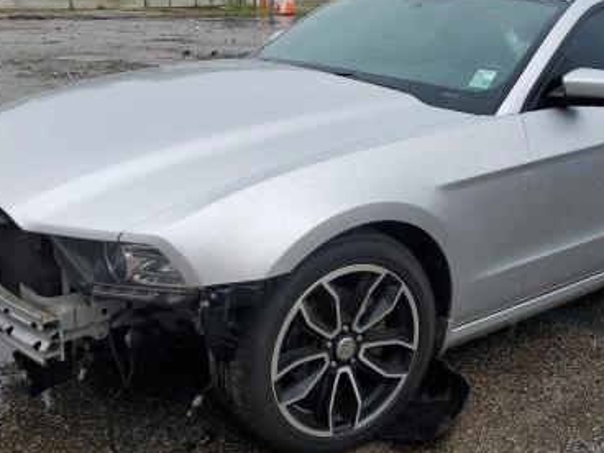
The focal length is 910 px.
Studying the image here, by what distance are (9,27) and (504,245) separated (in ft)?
64.7

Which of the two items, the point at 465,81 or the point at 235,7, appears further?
the point at 235,7

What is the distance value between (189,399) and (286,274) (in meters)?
0.89

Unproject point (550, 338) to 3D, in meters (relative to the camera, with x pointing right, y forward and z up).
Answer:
(1.13, 4.08, -0.51)

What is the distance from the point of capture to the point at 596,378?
3.70m

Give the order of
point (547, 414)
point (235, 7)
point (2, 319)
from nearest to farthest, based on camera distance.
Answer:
point (2, 319) → point (547, 414) → point (235, 7)

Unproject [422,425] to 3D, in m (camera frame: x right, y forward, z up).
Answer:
(0.43, 3.20, -0.71)

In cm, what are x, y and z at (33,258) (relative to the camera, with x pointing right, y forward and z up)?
(-82, 286, -10)

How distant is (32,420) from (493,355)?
1.89m

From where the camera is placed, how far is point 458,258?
3189 mm

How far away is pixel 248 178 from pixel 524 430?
141cm

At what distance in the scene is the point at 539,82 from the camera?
3.48 meters

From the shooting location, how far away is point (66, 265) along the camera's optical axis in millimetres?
2755

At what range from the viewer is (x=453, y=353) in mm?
3905

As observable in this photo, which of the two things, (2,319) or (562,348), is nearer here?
(2,319)

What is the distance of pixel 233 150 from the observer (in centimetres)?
294

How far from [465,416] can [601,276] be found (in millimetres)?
1004

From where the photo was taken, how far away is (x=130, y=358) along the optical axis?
3.05 metres

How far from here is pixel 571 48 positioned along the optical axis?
3.66 m

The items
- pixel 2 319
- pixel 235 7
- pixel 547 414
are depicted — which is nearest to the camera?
pixel 2 319

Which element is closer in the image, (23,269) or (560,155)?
(23,269)

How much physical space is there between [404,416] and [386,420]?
12cm

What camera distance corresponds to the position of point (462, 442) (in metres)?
3.18
